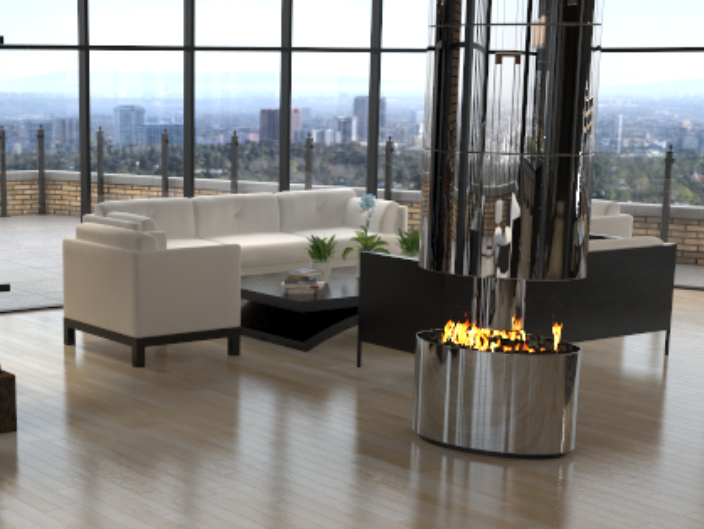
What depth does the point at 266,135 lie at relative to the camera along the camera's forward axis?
12.9 metres

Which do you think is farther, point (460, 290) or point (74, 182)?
point (74, 182)

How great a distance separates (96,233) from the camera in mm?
9853

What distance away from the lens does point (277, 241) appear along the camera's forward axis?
12006mm

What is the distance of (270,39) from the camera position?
12.9 meters

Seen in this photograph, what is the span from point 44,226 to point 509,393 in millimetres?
5441

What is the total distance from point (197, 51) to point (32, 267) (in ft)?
7.49

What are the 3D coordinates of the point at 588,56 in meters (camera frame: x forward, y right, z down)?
(7.21, 1.08, -0.95)

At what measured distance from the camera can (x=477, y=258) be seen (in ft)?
24.2

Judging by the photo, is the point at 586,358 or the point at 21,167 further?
the point at 21,167

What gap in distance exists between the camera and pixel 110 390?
28.8 ft

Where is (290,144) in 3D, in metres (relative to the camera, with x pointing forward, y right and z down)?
(13.11, -0.54, -1.04)

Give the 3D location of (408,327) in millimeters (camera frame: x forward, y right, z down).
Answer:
(9235, 341, 392)

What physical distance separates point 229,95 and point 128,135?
104cm

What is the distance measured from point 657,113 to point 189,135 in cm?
411

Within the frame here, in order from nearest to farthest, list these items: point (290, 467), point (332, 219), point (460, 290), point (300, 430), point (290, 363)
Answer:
point (290, 467) → point (300, 430) → point (460, 290) → point (290, 363) → point (332, 219)

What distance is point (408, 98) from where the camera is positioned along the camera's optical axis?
547 inches

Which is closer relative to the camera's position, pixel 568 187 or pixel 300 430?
pixel 568 187

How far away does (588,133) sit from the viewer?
7.28 m

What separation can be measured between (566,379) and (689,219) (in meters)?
6.36

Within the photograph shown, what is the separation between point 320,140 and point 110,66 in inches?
87.3

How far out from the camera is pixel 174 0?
12218 mm

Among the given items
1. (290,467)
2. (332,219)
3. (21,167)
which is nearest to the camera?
(290,467)
